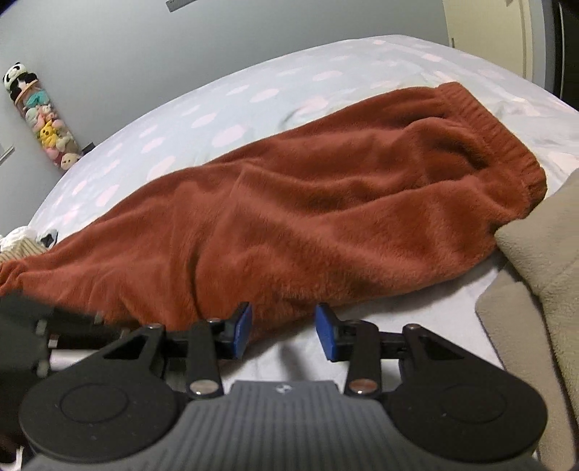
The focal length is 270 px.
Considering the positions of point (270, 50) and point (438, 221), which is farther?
point (270, 50)

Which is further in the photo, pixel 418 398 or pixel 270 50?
pixel 270 50

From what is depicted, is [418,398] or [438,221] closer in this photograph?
[418,398]

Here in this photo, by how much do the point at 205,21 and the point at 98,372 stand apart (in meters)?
1.774

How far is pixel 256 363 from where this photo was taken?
163 millimetres

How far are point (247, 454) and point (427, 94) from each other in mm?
268

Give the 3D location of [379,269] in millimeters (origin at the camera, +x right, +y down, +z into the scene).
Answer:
(53, 13, 149)

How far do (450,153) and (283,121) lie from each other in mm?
297

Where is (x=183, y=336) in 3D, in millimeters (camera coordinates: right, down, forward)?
(-37, 32, 86)

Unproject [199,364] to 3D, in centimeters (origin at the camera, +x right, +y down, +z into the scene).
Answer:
(-2.5, 3.3, 6.8)

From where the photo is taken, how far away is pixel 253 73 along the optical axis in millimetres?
745

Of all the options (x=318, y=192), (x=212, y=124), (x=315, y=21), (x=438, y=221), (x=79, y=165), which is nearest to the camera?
(x=438, y=221)

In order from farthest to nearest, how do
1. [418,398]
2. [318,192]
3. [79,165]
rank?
[79,165], [318,192], [418,398]

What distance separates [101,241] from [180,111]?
22.97 inches

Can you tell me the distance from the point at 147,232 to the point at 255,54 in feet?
5.076

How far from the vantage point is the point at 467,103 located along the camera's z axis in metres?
0.168

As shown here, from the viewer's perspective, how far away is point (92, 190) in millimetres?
523

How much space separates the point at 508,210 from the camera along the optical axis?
5.46 inches

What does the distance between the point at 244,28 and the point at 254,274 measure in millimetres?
1662

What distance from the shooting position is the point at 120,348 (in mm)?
70

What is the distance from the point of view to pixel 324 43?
4.221 ft

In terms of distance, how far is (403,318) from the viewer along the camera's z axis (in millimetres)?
154

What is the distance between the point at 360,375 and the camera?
64 millimetres
